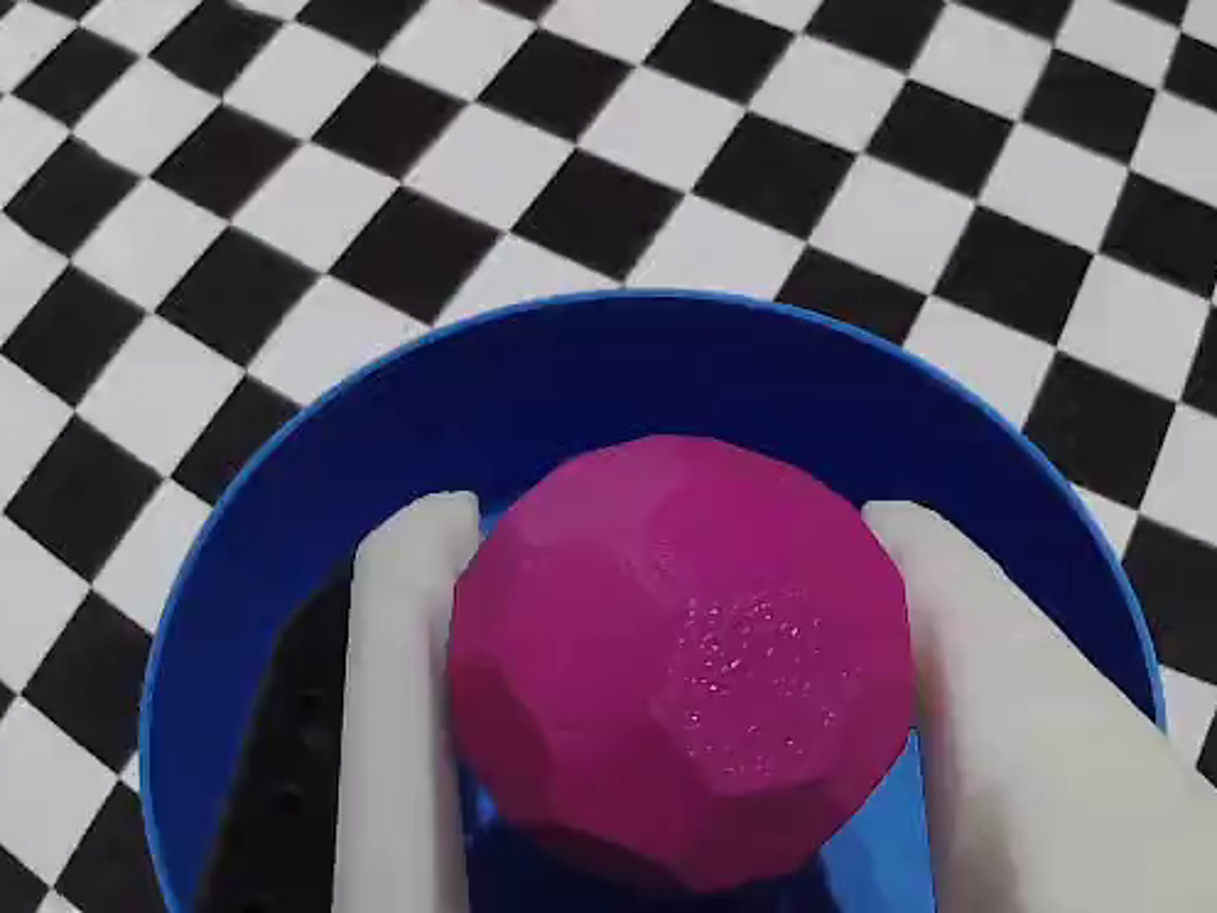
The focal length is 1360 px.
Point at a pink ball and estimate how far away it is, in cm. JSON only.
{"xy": [680, 668], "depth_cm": 8.7}
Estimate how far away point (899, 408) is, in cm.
15.3
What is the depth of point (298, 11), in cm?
22.6
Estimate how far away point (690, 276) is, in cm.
19.9
